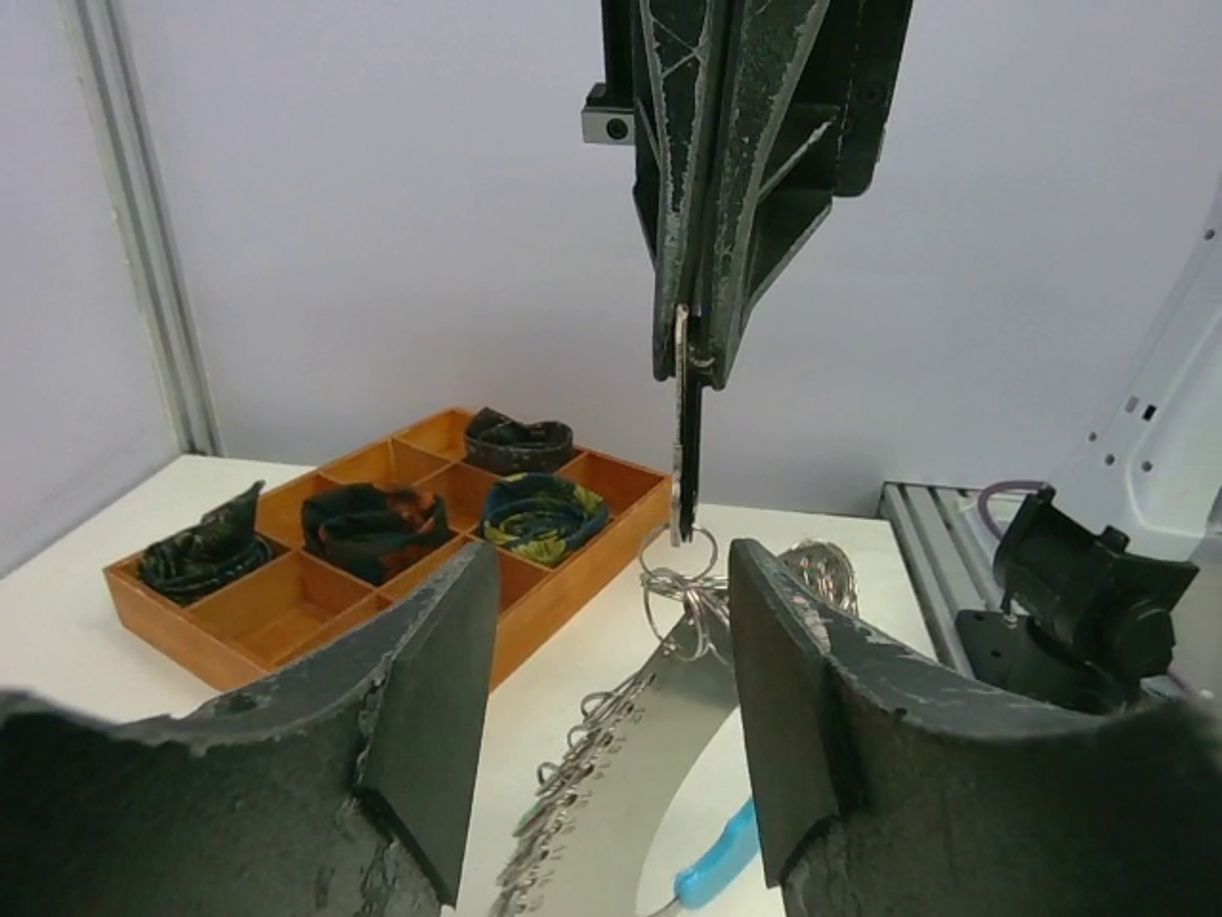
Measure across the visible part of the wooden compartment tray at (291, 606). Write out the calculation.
Actual size ≈ 27.7 cm
Edges: (145, 639), (494, 477)
Size in pixels = √((494 - 145)² + (639 - 477)²) = 385 px
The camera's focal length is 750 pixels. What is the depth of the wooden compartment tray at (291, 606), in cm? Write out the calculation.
Depth = focal length × actual size / size in pixels = 750 × 27.7 / 385 = 54.0 cm
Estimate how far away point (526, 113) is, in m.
0.632
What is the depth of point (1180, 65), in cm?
56.0
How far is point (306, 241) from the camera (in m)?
0.705
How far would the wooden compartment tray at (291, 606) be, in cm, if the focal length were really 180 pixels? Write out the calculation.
Depth = focal length × actual size / size in pixels = 180 × 27.7 / 385 = 13.0 cm
